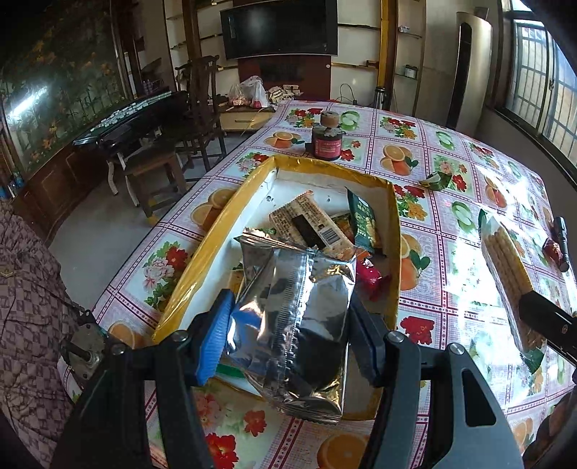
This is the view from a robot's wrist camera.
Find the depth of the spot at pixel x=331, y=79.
6.0 feet
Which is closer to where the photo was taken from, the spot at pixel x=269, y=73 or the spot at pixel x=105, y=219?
the spot at pixel x=105, y=219
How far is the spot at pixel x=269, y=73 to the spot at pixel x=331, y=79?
2.2 feet
